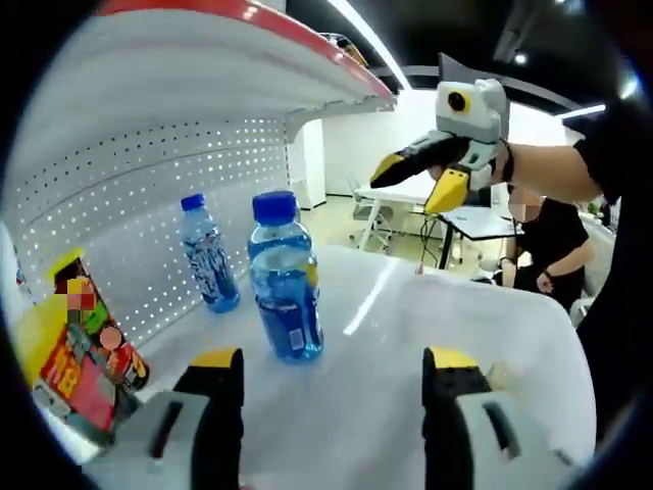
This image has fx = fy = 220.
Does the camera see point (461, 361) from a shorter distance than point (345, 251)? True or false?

true

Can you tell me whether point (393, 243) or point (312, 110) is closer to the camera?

point (312, 110)

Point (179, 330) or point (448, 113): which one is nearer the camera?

point (448, 113)

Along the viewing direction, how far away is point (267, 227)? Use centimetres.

17.9 cm

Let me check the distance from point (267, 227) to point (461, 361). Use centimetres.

16.9 cm

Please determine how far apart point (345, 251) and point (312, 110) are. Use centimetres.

36.9 cm

